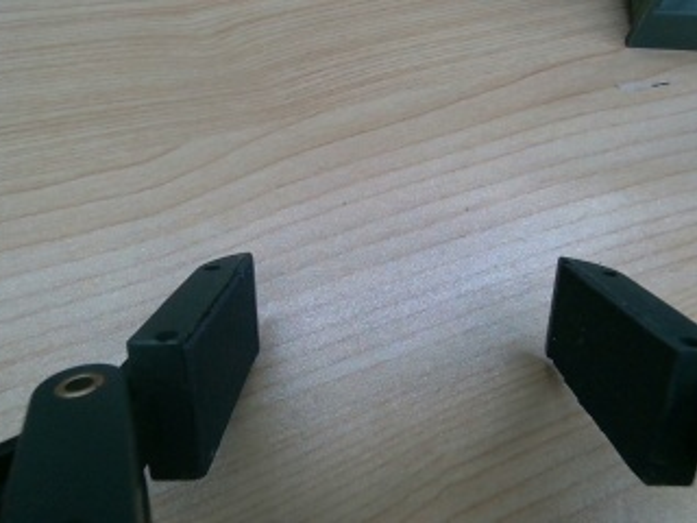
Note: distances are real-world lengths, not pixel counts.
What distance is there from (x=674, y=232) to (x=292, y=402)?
111mm

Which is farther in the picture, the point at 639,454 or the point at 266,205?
the point at 266,205

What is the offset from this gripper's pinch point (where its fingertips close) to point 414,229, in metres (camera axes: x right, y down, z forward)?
(0.005, -0.015, 0.014)

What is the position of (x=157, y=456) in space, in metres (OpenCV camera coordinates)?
(-0.027, 0.028, 0.068)

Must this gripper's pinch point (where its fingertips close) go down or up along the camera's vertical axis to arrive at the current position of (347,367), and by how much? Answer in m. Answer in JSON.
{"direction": "down", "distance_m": 0.018}

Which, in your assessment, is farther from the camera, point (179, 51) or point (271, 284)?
point (179, 51)

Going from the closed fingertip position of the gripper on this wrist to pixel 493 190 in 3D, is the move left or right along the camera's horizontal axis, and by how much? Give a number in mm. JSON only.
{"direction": "right", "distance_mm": 28}

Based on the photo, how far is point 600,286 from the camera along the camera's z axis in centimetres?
7.9

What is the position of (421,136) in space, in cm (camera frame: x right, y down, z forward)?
(2.2, -3.8, 14.3)

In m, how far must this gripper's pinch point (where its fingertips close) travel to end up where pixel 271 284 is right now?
0.033

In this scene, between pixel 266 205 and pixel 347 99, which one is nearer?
pixel 266 205

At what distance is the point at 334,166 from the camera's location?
5.38 inches

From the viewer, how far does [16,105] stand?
146 mm

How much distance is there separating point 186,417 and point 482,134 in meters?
0.118

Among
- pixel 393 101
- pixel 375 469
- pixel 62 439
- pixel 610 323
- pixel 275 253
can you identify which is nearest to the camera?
pixel 62 439

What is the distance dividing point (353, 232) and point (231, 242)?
32 millimetres

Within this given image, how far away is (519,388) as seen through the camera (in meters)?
0.107

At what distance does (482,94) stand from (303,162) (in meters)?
0.064

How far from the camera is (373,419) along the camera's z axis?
0.103 meters

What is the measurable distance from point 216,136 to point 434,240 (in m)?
0.072

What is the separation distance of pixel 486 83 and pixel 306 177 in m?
0.071

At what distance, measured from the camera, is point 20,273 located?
0.118 metres

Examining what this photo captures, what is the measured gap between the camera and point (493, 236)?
126mm

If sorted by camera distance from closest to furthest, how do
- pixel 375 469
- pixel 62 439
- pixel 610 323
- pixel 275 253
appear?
pixel 62 439 → pixel 610 323 → pixel 375 469 → pixel 275 253

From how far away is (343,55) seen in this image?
160 mm

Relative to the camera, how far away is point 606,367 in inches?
3.01

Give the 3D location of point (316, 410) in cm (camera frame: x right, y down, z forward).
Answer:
(-0.7, 3.3, 10.4)
